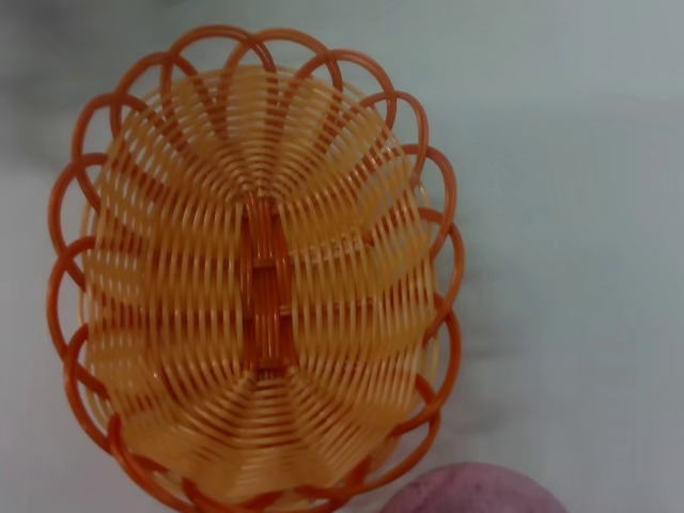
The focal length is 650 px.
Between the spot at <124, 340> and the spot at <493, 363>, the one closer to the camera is the spot at <124, 340>.
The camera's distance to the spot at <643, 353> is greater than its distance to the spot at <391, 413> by 5.1 cm.
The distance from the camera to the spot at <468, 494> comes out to 19.3 cm.
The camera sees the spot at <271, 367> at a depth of 21.6 cm.
